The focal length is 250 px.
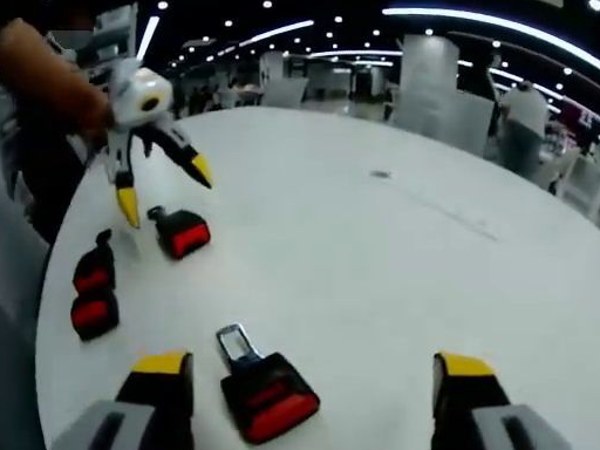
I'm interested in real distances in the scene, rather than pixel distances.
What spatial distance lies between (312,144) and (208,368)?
1.986 ft

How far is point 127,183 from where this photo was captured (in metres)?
0.242

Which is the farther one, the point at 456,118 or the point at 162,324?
the point at 456,118

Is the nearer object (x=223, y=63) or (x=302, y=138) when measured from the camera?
(x=302, y=138)

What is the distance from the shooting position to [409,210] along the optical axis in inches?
13.86

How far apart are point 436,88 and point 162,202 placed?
118.1cm

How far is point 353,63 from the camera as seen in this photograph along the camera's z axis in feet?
15.235

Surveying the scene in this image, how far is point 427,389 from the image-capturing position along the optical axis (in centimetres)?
13.2

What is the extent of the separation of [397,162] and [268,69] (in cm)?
570.8

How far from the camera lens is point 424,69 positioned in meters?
3.260

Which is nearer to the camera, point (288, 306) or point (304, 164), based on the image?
point (288, 306)

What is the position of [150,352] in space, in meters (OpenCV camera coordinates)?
(-0.124, 0.100, 0.156)

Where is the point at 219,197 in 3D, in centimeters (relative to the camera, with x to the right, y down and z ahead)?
(-12.9, -4.6, 38.4)

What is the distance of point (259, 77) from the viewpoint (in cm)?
511.4

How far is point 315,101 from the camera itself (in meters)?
5.248

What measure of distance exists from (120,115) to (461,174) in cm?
69.9

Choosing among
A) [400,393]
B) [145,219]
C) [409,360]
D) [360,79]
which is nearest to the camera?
[400,393]

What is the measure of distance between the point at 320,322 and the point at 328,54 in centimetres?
617.7

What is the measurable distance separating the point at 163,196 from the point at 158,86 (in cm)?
22.9

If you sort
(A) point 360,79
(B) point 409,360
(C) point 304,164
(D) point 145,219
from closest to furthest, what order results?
(B) point 409,360, (D) point 145,219, (C) point 304,164, (A) point 360,79

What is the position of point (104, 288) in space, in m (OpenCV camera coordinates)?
(-0.193, 0.057, 0.183)

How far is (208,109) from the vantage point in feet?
15.568

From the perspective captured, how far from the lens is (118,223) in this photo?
0.329 m
